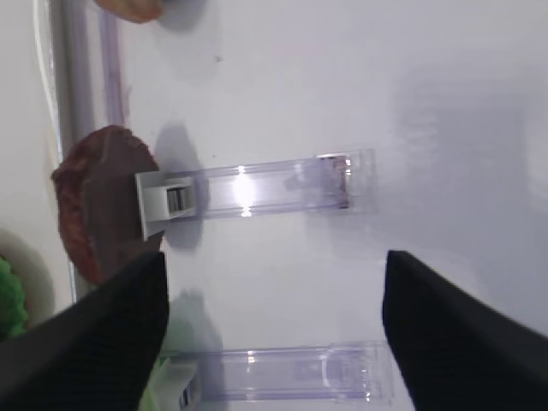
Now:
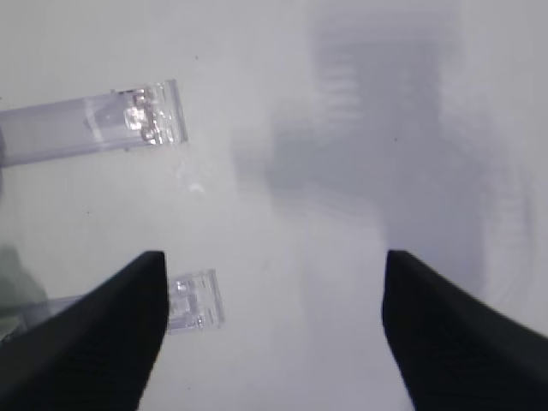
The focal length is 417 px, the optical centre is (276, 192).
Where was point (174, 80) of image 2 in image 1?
[372, 149]
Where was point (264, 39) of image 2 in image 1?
[469, 116]
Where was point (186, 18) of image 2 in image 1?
[393, 94]
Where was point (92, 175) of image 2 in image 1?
[283, 233]
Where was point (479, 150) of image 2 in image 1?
out of view
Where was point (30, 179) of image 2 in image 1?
[226, 231]
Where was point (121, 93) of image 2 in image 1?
[322, 159]
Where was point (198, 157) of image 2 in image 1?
[387, 224]
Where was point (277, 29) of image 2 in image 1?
[485, 107]
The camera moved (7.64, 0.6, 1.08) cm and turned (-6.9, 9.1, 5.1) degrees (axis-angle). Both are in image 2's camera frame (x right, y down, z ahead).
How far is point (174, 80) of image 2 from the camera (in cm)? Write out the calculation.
Match in image 1: (372, 149)
Lens distortion: small
With the camera's turn undone = (372, 149) rotated by (6.9, -9.1, -5.1) degrees = (299, 93)
Parallax in x = 299 − 174 = 125 px
Pixels from centre = 299 − 276 = 23 px
Depth = (focal length × move right − pixels from centre × move ahead) / parallax = (417 × 7.64 − 23 × 1.08) / 125 = (3185.88 − 24.84) / 125 = 3161.04 / 125 = 25.3 cm
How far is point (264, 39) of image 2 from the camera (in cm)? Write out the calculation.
Match in image 1: (469, 116)
Lens distortion: small
With the camera's turn undone = (469, 116) rotated by (6.9, -9.1, -5.1) degrees = (389, 55)
Parallax in x = 389 − 264 = 125 px
Pixels from centre = 389 − 276 = 113 px
Depth = (focal length × move right − pixels from centre × move ahead) / parallax = (417 × 7.64 − 113 × 1.08) / 125 = (3185.88 − 122.04) / 125 = 3063.84 / 125 = 24.5 cm
